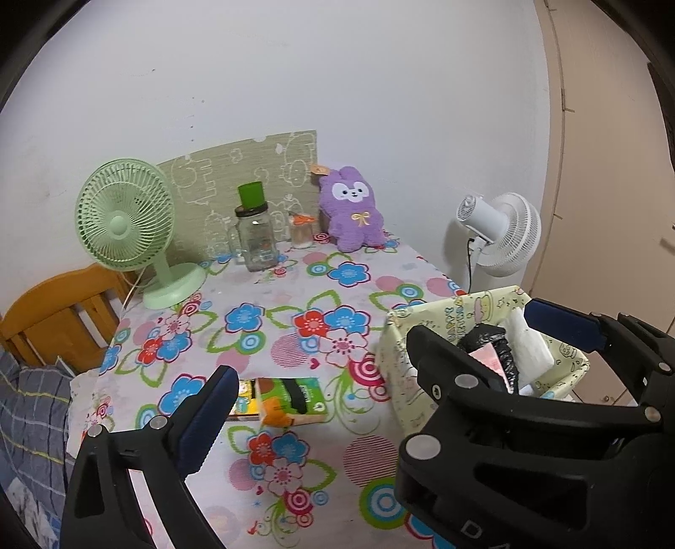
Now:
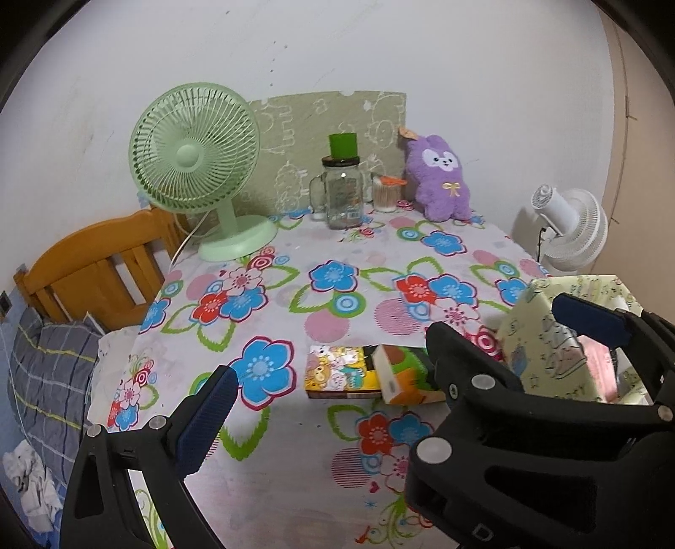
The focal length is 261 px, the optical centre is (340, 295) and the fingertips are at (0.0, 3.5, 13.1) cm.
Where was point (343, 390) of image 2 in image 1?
[234, 414]
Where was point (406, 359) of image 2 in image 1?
[274, 389]
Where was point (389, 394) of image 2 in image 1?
[261, 418]
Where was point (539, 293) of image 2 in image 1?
[391, 325]
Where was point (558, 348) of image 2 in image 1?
[404, 377]
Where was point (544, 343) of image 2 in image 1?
[397, 371]
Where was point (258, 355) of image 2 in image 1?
[182, 389]
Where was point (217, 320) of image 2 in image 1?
[154, 361]
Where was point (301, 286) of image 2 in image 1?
[217, 329]
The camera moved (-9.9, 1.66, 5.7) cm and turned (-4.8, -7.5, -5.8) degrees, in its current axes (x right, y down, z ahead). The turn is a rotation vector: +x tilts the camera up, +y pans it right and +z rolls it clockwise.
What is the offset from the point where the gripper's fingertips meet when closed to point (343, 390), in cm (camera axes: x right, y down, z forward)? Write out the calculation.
Match in image 1: (234, 414)
Lens distortion: too large to triangulate
Estimated depth ≈ 21.8 cm
Right of the camera ≈ 0.2 cm
Down from the camera ≈ 8.3 cm
From the fingertips = (right, down, depth) - fingertips = (0.2, 8.3, 21.8) - (0.0, 3.5, 13.1) = (0.2, 4.8, 8.7) cm
Is that point where the fingertips would close? no
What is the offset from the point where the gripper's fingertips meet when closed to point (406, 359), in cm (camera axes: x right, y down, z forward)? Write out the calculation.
Match in image 1: (274, 389)
Lens distortion: too large to triangulate
Estimated depth ≈ 21.0 cm
Right of the camera ≈ 5.6 cm
Down from the camera ≈ 5.4 cm
From the fingertips = (right, down, depth) - fingertips = (5.6, 5.4, 21.0) - (0.0, 3.5, 13.1) = (5.6, 1.9, 7.9) cm
Is that point where the fingertips would close? no
